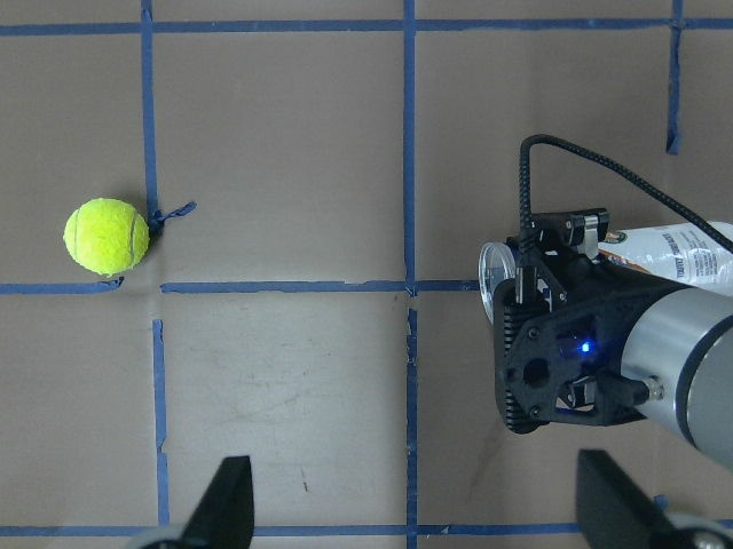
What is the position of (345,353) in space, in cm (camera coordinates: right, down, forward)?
(-2.5, 7.7, 50.4)

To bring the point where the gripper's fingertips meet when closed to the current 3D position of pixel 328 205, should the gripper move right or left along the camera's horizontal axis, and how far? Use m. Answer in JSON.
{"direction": "left", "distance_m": 0.052}

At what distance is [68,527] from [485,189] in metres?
0.52

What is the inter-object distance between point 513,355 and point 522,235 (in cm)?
9.2

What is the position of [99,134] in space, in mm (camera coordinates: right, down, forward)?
(-251, -129, 488)

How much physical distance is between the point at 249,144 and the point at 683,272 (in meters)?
0.39

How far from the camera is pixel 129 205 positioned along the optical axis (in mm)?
466

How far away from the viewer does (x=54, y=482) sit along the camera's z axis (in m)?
0.51

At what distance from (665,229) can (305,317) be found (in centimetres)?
31.9

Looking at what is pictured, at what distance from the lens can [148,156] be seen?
0.49 meters

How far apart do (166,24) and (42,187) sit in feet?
0.62

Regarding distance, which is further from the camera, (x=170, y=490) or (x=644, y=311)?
(x=170, y=490)

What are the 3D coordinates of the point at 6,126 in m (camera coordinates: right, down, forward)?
(-0.338, -0.136, 0.487)

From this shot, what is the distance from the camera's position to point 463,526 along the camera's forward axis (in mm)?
516

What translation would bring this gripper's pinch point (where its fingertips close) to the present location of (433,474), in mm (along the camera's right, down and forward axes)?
(48, 136, 352)

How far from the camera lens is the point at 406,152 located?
1.609 ft

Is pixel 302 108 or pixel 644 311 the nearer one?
pixel 644 311

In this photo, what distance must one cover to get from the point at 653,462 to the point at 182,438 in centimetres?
45.5

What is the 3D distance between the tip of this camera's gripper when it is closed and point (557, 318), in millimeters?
154

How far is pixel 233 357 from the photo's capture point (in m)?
0.50

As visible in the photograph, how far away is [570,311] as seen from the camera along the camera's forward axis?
282mm

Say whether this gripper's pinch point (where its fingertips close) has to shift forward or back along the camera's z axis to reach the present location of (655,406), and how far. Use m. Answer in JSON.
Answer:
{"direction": "forward", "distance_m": 0.092}

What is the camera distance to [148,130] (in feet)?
1.60

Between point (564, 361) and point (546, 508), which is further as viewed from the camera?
point (546, 508)

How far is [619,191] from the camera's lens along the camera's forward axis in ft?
1.62
